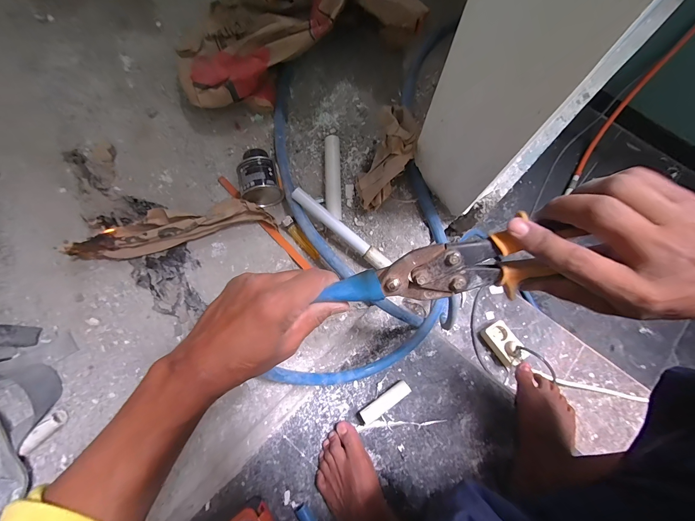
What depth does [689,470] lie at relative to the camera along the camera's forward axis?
0.26 meters

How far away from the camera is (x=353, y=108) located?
1.775 feet

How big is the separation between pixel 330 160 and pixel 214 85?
9.00 inches

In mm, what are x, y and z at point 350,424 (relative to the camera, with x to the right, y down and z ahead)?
(5, 293, 526)

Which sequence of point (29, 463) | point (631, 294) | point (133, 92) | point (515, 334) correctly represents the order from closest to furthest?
point (631, 294)
point (29, 463)
point (133, 92)
point (515, 334)

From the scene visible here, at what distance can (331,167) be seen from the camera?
490mm

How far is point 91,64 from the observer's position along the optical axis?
1.858 ft

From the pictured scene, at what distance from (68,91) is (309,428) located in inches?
30.49

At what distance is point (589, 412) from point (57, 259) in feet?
3.83

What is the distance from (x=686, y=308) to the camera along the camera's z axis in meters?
0.20

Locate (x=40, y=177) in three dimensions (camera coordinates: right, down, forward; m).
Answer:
(-0.526, -0.143, 0.503)

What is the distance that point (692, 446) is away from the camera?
0.884 feet

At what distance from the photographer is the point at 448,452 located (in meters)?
0.53

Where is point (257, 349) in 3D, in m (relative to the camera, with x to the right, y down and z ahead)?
(-0.069, 0.068, 0.225)

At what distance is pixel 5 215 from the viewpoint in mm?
480

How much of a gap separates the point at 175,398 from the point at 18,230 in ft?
1.66

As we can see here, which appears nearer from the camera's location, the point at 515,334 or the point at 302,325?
the point at 302,325

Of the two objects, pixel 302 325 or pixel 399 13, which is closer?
pixel 302 325

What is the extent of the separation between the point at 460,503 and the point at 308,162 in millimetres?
508

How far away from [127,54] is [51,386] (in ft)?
1.97

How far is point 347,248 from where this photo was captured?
19.10 inches

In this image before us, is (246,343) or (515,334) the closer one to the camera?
(246,343)

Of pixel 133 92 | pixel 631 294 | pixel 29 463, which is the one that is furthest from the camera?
pixel 133 92
